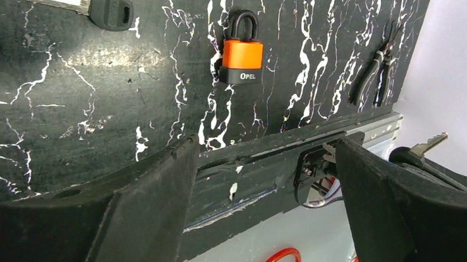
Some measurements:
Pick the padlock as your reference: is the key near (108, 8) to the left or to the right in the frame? left
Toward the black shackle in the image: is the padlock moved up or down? up
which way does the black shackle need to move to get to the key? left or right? left
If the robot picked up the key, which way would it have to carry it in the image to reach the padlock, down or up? down
